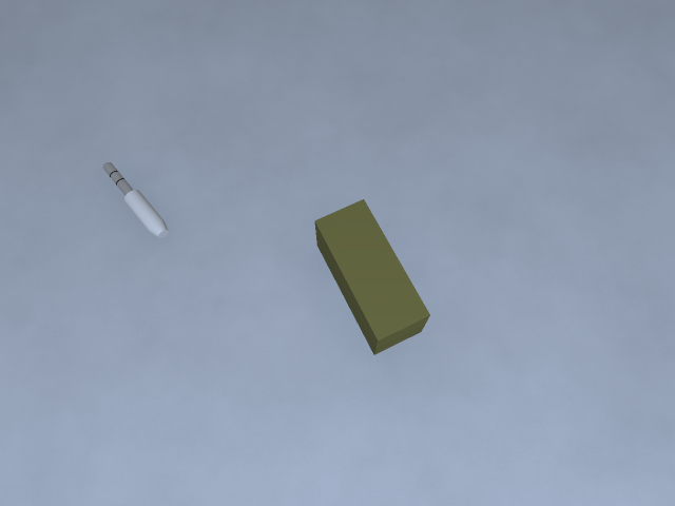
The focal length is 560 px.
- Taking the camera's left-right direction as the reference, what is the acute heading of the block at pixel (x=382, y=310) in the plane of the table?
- 64 deg
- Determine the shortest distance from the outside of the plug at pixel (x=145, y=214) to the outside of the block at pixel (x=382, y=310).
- 9.2 cm
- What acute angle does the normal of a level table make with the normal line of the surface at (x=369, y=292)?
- 0 deg
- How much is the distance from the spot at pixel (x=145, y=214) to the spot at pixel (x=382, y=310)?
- 15.9 cm
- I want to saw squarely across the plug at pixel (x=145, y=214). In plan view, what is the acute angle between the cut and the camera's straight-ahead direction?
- 49 deg
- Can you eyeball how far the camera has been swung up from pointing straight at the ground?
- 22 deg
